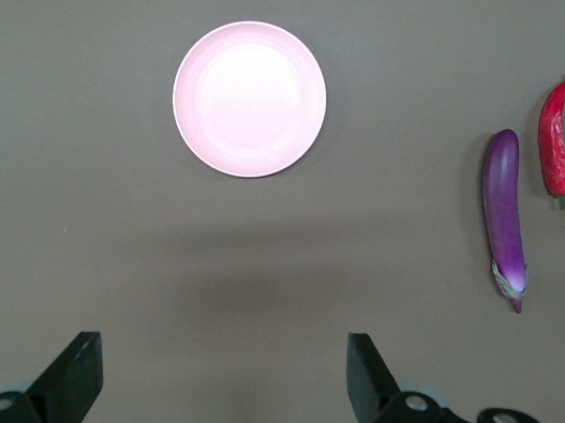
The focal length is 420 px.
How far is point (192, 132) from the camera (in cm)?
54.1
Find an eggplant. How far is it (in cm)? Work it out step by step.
Position in the image: (500, 172)
Endpoints: (498, 132), (508, 299)
Apparent span = √((508 - 498)² + (299 - 132)²) = 167 px
Physical span ≈ 22.6 cm
Distance from the camera = focal length × physical span / apparent span = 420 × 22.6 / 167 = 56.8 cm
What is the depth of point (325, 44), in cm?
53.8
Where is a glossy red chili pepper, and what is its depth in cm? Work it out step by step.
Position in the image: (556, 167)
Endpoints: (558, 86), (558, 196)
Apparent span = 196 - 86 = 110 px
Physical span ≈ 14.4 cm
Distance from the camera = focal length × physical span / apparent span = 420 × 14.4 / 110 = 55.0 cm
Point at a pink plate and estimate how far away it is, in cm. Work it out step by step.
Position in the image: (250, 84)
Endpoints: (249, 21), (249, 177)
Apparent span = 177 - 21 = 156 px
Physical span ≈ 19.9 cm
Distance from the camera = focal length × physical span / apparent span = 420 × 19.9 / 156 = 53.6 cm
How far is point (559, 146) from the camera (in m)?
0.533
